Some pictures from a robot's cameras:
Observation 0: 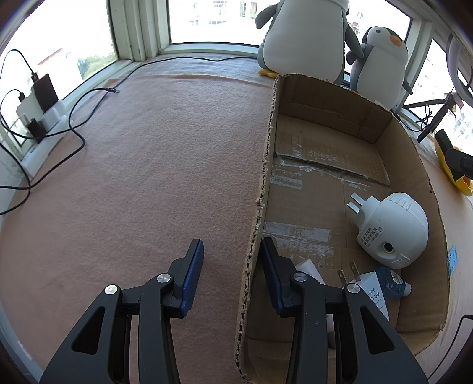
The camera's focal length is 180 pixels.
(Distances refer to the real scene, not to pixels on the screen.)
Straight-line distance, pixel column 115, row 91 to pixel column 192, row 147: 25.1cm.
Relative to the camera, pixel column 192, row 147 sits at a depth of 18.0cm.
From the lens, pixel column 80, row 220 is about 13.2cm away.
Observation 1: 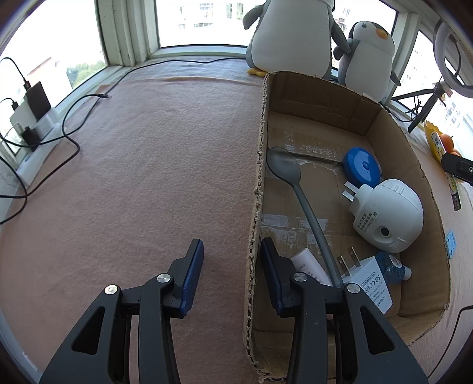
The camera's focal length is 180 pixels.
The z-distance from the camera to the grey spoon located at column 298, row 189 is 14.1cm.
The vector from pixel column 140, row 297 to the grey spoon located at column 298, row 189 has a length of 13.2cm.
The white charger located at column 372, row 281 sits 8.9cm from the camera.
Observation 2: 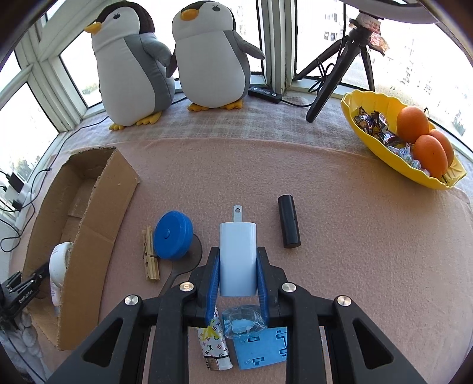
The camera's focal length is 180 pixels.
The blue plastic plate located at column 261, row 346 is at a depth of 12.0cm.
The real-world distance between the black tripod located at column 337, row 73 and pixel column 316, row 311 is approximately 29.3cm.
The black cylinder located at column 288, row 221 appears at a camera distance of 16.7cm.
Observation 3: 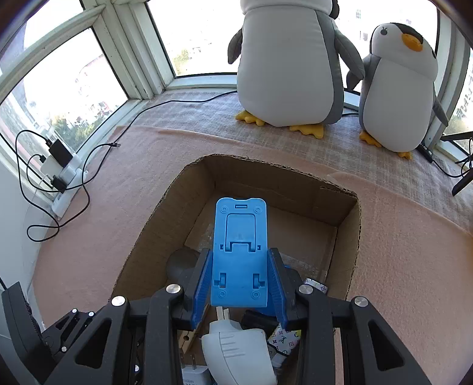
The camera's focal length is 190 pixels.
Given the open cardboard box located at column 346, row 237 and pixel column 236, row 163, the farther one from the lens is pixel column 236, row 163.
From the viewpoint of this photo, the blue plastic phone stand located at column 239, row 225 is 12.2cm away.
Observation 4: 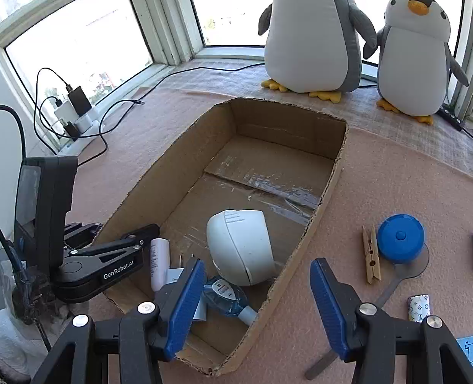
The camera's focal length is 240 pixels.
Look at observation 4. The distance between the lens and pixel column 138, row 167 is 35.0cm.
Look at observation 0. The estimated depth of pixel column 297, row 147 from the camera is 17.8cm.
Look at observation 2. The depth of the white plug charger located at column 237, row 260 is 10.4cm.
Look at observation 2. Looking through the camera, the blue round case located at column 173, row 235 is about 16.3cm away.
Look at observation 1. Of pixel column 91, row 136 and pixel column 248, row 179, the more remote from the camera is pixel column 91, row 136.
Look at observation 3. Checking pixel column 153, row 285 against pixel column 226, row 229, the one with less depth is pixel column 226, row 229.
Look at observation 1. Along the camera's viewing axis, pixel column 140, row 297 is 6.5cm out.
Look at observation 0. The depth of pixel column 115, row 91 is 25.4cm.
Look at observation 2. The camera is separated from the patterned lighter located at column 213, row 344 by 12.2cm.
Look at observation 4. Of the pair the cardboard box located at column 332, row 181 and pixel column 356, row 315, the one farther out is the cardboard box located at column 332, row 181.
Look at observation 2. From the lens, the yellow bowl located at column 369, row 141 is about 17.3cm away.
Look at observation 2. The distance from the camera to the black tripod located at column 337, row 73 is 18.7cm.
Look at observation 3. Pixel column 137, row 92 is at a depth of 45.2cm.
